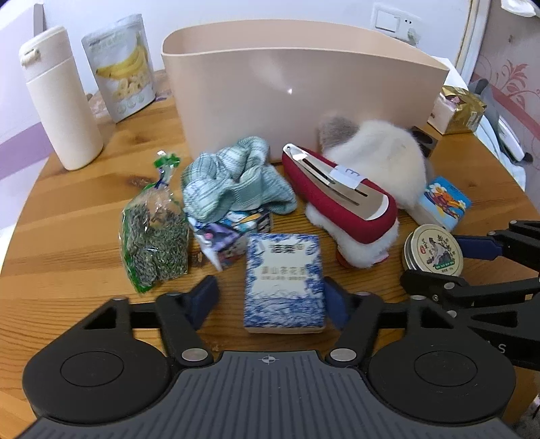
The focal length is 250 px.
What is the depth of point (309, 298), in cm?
13.3
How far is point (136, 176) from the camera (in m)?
0.23
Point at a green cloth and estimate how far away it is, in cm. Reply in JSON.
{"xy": [233, 179], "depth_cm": 17.2}
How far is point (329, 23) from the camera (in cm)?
28.5
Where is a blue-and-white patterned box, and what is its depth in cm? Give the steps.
Position in the image: (284, 273)
Edges: (246, 283), (322, 283)
Size in the image = 322 − 246 = 76 px
Physical size ≈ 4.3 cm
Distance from the camera = focal length × physical size ÷ size in the image = 250 × 4.3 ÷ 76 = 14.1 cm
